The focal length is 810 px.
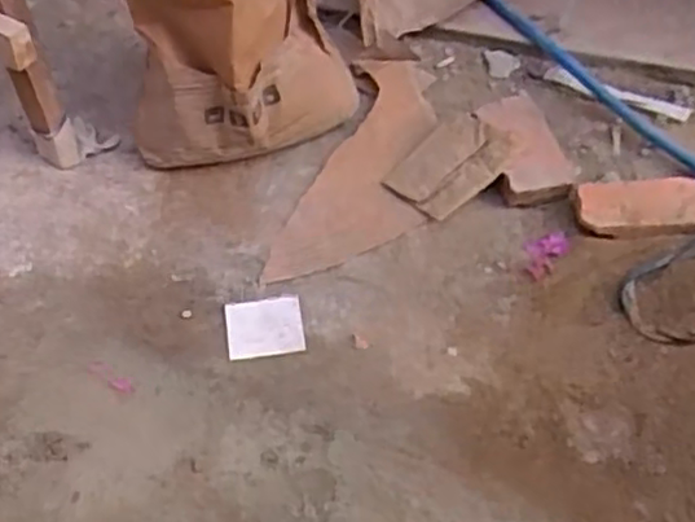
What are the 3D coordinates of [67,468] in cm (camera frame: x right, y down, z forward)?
(-34.9, 25.9, 95.6)

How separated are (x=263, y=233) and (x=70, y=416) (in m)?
0.386

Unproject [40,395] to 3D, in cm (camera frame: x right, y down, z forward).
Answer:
(-41.4, 18.2, 103.2)

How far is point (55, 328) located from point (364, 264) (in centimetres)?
45.2

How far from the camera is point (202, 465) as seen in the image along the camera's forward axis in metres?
0.983

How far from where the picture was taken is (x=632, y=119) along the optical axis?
127.0 cm

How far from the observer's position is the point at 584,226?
114.4cm

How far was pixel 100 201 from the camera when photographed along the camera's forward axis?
1.223m

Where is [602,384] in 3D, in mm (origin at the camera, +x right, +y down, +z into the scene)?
(295, 149, 1058)

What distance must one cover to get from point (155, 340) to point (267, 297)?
6.65 inches

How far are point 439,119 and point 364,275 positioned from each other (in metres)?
0.275

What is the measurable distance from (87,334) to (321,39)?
54.5cm

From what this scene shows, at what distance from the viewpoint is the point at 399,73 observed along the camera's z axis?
133.0cm

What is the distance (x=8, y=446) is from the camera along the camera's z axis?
0.968 m

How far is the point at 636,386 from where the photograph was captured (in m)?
1.044

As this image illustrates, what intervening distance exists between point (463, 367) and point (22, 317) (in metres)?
0.618

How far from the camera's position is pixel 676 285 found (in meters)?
1.074

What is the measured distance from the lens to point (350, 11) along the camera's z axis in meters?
1.424
